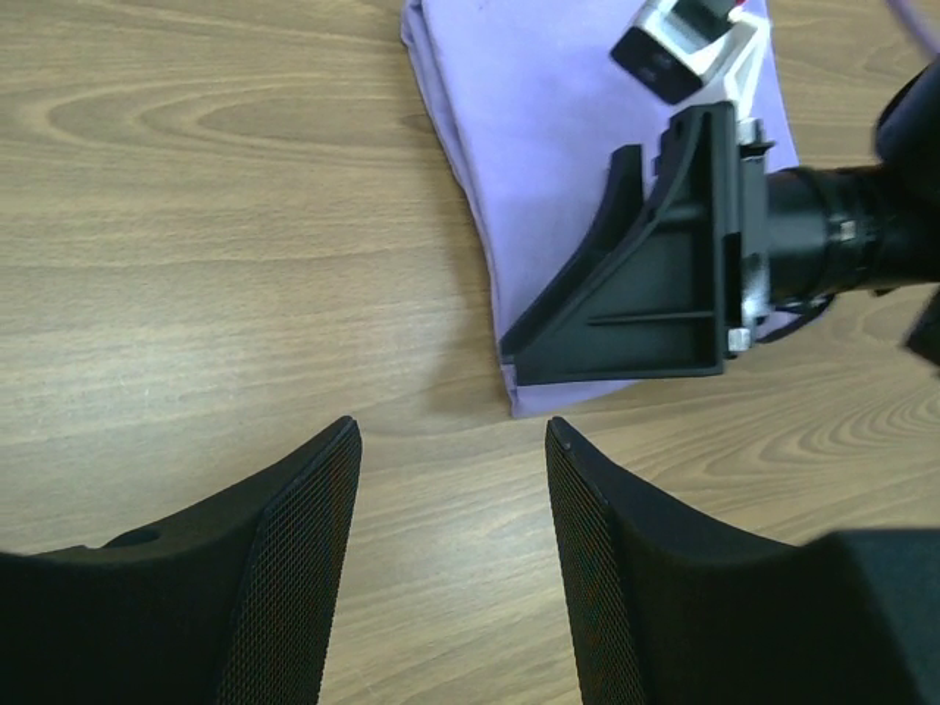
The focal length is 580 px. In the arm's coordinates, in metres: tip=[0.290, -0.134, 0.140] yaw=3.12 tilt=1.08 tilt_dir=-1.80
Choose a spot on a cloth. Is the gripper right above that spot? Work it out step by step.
Cloth: at (530, 102)
Going straight down, the gripper lands at: (359, 435)
Error right in the image ≈ 0.078 m
Error up in the image ≈ 0.171 m
Image right, in the arm's axes = (cos(yaw), sin(yaw)) = (cos(3.12), sin(3.12)) = (-1.000, 0.022)
Image up, in the arm's axes = (-sin(yaw), cos(yaw)) = (-0.022, -1.000)
Move = error right * image right + error up * image up = 0.078 * (-1.000, 0.022) + 0.171 * (-0.022, -1.000) = (-0.082, -0.169) m
Goal = tip + move = (0.290, -0.134) + (-0.082, -0.169) = (0.208, -0.303) m
Length of the move = sqrt((-0.082)^2 + (-0.169)^2) = 0.188 m
Lined up (within 0.02 m)? 0.188 >= 0.02, so no
